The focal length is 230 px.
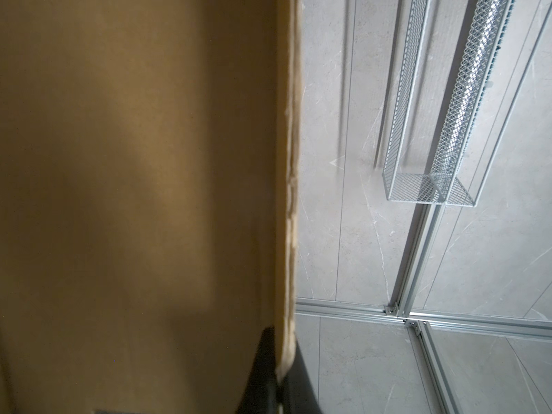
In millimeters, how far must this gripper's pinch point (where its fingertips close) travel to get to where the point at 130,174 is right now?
83

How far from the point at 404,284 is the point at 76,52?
71.3 cm

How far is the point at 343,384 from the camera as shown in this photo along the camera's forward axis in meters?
0.577

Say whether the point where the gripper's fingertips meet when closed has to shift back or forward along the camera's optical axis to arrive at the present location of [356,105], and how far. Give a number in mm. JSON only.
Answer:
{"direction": "forward", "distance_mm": 335}

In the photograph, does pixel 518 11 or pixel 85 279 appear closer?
pixel 85 279

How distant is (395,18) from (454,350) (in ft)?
2.447

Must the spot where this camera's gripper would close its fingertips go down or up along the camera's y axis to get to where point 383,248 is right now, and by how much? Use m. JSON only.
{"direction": "down", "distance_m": 0.048}

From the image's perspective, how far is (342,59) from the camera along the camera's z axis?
1.301 feet

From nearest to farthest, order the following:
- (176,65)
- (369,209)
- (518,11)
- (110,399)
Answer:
(176,65) < (110,399) < (518,11) < (369,209)

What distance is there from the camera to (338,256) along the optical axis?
0.625m

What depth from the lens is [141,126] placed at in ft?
0.270

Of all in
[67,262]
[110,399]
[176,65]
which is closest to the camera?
[176,65]

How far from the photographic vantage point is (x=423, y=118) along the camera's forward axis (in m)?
0.422

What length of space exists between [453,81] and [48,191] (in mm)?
516

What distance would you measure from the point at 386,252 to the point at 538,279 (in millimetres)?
371

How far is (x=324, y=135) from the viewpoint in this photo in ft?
1.528

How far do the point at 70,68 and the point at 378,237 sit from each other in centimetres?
60.2

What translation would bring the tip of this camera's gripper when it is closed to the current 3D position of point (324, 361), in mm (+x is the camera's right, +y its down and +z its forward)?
(130, 339, 527)

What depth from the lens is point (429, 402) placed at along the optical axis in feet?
1.751

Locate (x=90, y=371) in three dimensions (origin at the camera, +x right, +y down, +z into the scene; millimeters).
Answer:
(-94, 79, 120)

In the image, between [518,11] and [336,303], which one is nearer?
[518,11]

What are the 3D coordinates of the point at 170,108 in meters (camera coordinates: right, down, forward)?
(-0.036, -0.032, 0.080)

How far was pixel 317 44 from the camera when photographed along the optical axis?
39.2 cm

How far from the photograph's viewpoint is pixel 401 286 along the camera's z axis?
62.5 centimetres

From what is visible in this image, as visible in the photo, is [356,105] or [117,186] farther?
[356,105]

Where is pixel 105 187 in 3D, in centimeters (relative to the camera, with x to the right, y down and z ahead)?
(-6.5, -0.7, 9.1)

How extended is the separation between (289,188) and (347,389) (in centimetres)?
68.2
